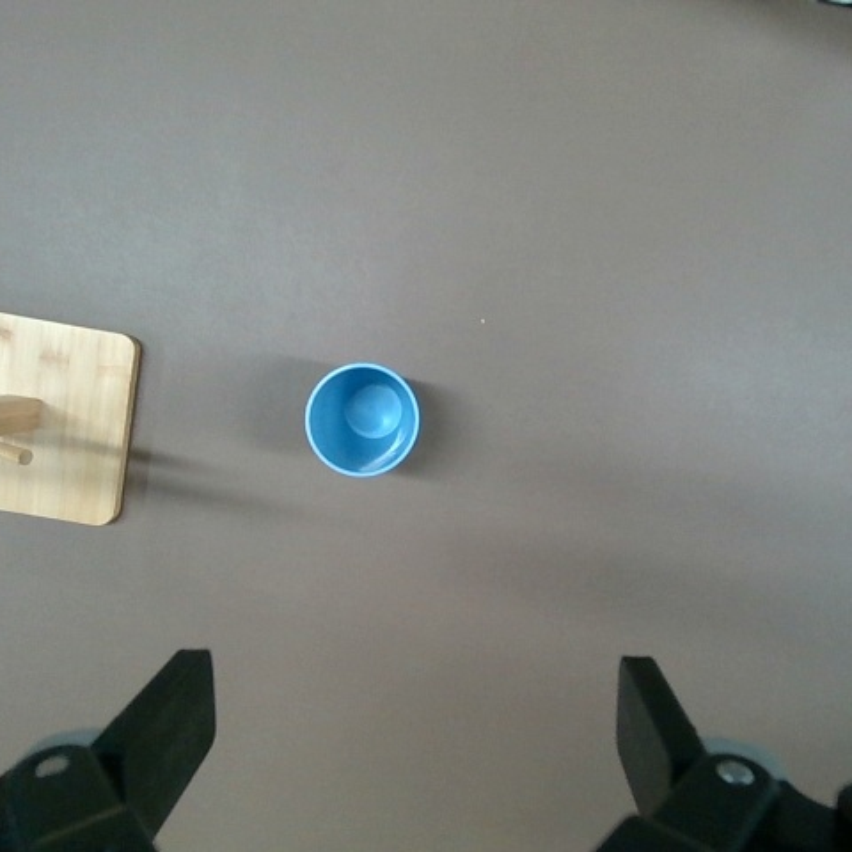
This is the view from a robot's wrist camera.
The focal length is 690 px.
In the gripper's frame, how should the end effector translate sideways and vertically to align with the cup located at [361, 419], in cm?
7.3 left, 3.7 up
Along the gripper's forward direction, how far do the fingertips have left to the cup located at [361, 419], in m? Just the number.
0.420
